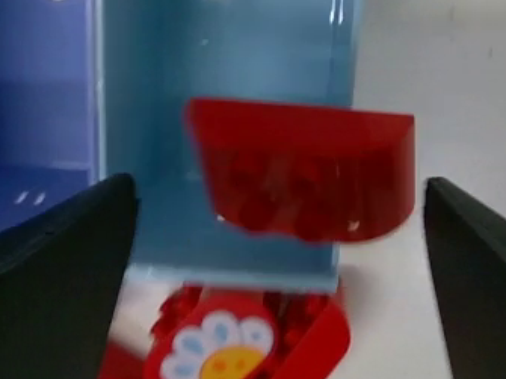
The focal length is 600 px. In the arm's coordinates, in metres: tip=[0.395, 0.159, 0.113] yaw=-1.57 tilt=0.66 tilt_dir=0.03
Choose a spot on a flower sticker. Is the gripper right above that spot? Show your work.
Flower sticker: at (209, 354)
Where the gripper would land: (293, 113)
Error right in the picture ~ -0.033 m
Error up in the picture ~ -0.094 m
Picture right, in the arm's axes = (cos(yaw), sin(yaw)) = (cos(-1.57), sin(-1.57)) = (0.001, -1.000)
Picture up, in the arm's axes = (-sin(yaw), cos(yaw)) = (1.000, 0.001)
Move = error right * picture right + error up * picture up = -0.033 * (0.001, -1.000) + (-0.094) * (1.000, 0.001) = (-0.094, 0.033) m
New position = tip + move = (0.395, 0.159) + (-0.094, 0.033) = (0.301, 0.192) m
Distance to move = sqrt((-0.094)**2 + 0.033**2) = 0.100 m
Lined up (within 0.02 m)? 0.100 >= 0.02, so no
